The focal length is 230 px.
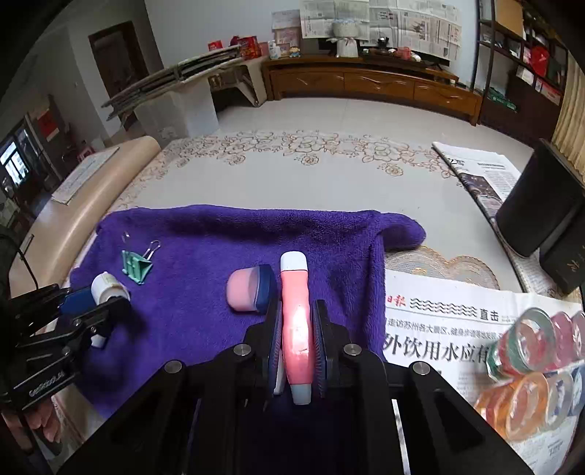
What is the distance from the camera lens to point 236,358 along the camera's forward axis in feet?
0.23

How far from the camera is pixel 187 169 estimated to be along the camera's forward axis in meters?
0.32

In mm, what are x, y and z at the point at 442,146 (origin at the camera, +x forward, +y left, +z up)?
(272, -227, 162)

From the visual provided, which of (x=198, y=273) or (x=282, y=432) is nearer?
(x=282, y=432)

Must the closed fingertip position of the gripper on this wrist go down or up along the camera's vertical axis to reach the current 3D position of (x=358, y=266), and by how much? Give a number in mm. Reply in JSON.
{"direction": "up", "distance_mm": 25}

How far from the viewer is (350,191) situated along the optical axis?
23.5 cm

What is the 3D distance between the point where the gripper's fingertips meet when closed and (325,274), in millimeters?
51

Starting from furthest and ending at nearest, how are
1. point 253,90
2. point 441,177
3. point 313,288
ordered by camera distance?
point 253,90
point 441,177
point 313,288

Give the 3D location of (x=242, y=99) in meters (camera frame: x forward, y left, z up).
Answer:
(1.673, 0.498, 1.375)

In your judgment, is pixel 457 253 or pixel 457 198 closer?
pixel 457 253

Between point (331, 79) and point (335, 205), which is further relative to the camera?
point (331, 79)

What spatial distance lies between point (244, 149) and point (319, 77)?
159.2cm

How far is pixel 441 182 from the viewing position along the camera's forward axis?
23.2 cm

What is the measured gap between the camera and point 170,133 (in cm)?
119.6

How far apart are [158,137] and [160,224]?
5.104 ft

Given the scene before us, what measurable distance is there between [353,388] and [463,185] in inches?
11.39

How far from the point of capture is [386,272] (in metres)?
0.17

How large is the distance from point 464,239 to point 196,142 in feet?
1.51

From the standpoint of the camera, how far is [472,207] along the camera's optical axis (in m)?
0.20

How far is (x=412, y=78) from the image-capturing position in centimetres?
113.7

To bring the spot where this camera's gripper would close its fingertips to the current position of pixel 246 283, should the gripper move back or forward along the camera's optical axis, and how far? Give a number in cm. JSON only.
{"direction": "forward", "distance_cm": 2.8}

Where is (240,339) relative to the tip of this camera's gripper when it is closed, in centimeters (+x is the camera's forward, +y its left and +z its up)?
(2.2, 4.3, -2.9)

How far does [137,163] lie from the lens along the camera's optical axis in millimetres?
346

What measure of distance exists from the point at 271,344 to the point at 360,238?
0.337 feet

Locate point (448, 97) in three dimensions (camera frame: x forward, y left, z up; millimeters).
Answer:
(1131, -1158, 1173)

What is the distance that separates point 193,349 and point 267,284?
0.261 feet

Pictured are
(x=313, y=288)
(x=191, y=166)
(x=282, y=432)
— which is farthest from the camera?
(x=191, y=166)
